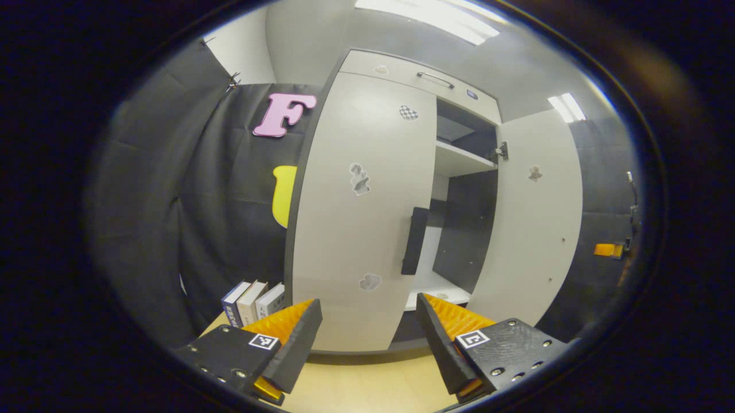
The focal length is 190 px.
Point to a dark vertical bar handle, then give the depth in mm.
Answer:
(414, 240), 335 mm

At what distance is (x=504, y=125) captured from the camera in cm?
39.3

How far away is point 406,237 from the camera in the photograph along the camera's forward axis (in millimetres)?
371

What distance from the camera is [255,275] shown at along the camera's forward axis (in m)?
0.738

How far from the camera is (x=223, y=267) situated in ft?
2.212

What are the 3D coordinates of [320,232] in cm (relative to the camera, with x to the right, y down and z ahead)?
(-8.7, 4.9, 33.6)

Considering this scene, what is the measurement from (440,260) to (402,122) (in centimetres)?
61.8

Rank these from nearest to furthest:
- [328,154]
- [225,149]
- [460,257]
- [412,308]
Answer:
[328,154]
[412,308]
[460,257]
[225,149]

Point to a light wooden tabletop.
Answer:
(367,384)

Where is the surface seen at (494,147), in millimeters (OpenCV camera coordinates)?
(407, -224, 448)

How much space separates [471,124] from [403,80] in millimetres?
282

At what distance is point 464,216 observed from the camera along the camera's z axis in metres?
0.594

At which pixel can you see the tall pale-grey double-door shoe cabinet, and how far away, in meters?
(402, 74), 0.358 meters

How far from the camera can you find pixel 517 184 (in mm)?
362

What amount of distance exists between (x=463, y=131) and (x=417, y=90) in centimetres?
31.7

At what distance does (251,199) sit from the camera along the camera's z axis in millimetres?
744

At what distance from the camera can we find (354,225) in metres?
0.348

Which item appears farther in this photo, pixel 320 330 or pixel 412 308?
pixel 412 308

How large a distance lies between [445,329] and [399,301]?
13.20 inches

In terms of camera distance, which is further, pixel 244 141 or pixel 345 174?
pixel 244 141
